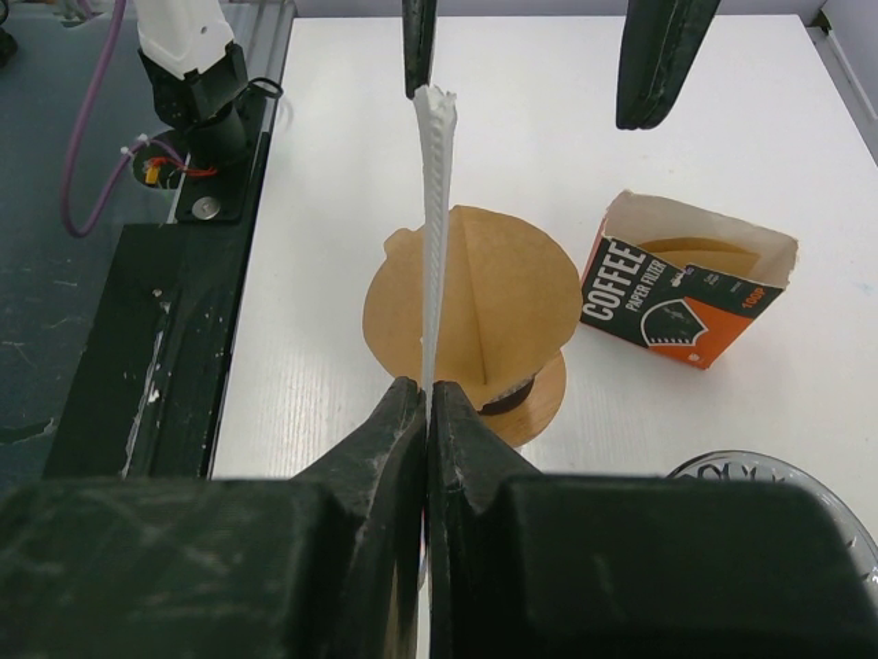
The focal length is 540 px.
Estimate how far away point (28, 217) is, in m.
0.574
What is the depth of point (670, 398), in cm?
48.0
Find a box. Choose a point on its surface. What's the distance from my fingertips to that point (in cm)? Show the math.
Where the fingertips would meet: pixel (426, 392), depth ≈ 14.9 cm
Box: pixel (681, 275), depth ≈ 40.0 cm
Forward = object depth - fingertip depth = 40.0 - 14.9 = 25.1 cm
Right of the fingertips ≈ 18.6 cm
Down from the fingertips ≈ -5.6 cm
Distance = √(forward² + right² + down²) = √(25.1² + 18.6² + (-5.6)²) = 31.7 cm
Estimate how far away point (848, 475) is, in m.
0.448
